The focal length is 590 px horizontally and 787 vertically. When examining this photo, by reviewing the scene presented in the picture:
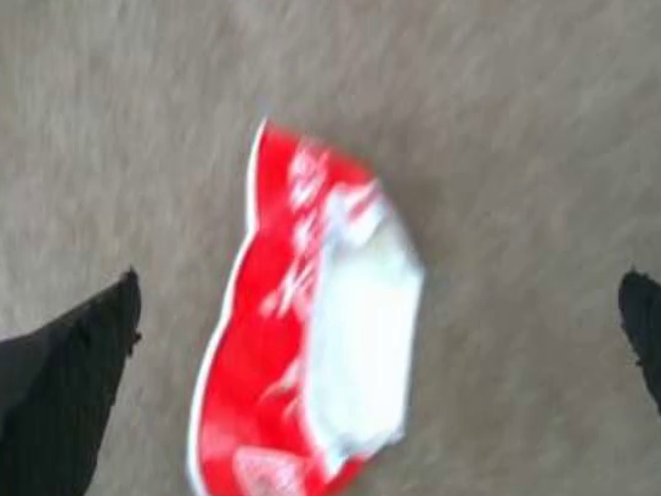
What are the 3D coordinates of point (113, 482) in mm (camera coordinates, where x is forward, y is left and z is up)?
(334, 124, -100)

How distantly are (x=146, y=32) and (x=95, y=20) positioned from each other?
49mm

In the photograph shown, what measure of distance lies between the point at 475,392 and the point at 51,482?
0.727 feet

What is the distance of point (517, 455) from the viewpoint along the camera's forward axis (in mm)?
267

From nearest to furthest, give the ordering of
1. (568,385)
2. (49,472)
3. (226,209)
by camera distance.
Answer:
(49,472), (568,385), (226,209)

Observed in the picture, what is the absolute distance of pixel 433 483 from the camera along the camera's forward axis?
27.6 cm

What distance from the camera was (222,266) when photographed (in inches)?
13.56

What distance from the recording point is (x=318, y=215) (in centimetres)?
27.6

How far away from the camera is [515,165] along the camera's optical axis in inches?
11.83

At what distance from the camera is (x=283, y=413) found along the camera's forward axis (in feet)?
0.86

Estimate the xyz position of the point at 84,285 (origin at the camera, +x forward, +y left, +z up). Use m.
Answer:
(0.375, 0.155, -0.017)

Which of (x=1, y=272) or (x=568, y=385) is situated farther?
(x=1, y=272)

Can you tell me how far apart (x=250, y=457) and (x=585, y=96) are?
0.21 m

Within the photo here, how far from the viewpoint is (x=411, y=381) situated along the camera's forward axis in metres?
0.29

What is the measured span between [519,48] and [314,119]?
11.5 cm

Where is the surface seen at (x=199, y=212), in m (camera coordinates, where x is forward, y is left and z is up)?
(0.359, 0.078, 0.017)

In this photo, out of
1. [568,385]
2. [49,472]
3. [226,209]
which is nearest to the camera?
[49,472]

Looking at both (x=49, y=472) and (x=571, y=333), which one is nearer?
(x=49, y=472)

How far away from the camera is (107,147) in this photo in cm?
39.7

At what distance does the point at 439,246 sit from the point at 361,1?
0.413 ft

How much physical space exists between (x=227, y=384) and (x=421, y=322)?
0.321ft

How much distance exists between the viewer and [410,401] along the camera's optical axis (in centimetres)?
28.9
